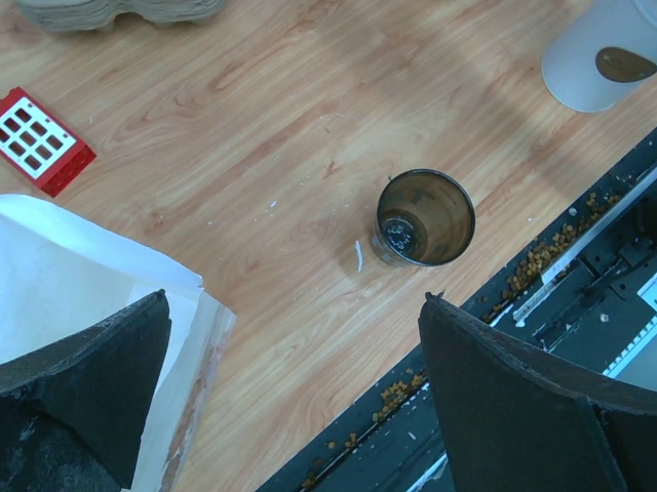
- From this vantage point, how far off is the point at (x=320, y=369) (cm)? No need to be exact.
- About 45 centimeters.
- farther from camera: the point at (x=76, y=440) or the point at (x=296, y=368)?
- The point at (x=296, y=368).
- distance from camera to the point at (x=94, y=356) (cm)? No need to be exact.
- About 9 centimeters.
- how far is it the point at (x=320, y=369) to the point at (x=92, y=212)
Report lengths in cm. No need to be exact.
- About 29 centimeters.
- Please compute the straight-line distance between the point at (x=94, y=356) and the point at (x=296, y=368). Report lengths in cm. No need to be exact.
- About 37 centimeters.
